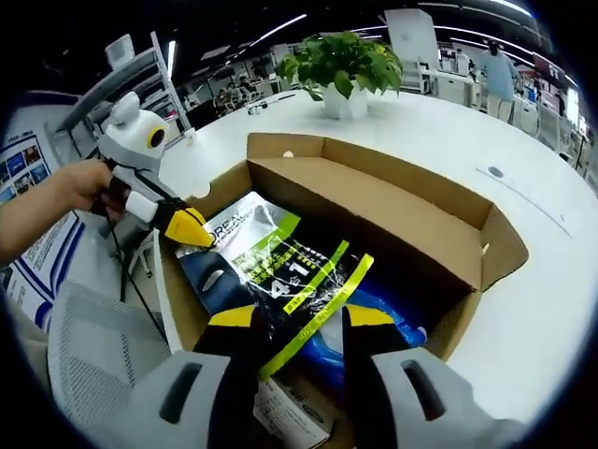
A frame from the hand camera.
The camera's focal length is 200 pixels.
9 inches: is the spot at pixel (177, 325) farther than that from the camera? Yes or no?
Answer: no
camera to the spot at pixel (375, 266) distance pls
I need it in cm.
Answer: I'd say 14.5 centimetres.
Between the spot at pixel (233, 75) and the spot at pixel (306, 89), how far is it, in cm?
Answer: My estimate is 623.2 centimetres.
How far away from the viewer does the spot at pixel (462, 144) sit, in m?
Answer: The camera is 0.325 metres from the spot at pixel (462, 144).
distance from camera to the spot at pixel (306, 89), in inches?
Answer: Estimated at 23.4 inches.
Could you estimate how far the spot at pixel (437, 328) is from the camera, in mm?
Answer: Close to 90 millimetres.
